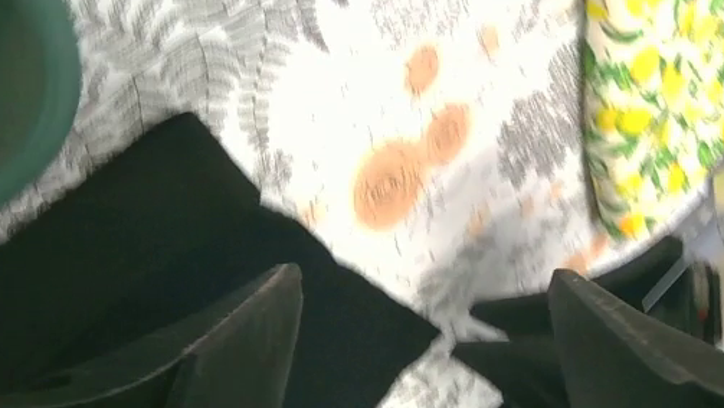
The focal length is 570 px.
1. Which half of the photo should I crop off to remove the part of the black fabric at <167, 228>, right or left?
Left
2. Does the part of the black fabric at <167, 228> lie within pixel columns width / 2 to width?
No
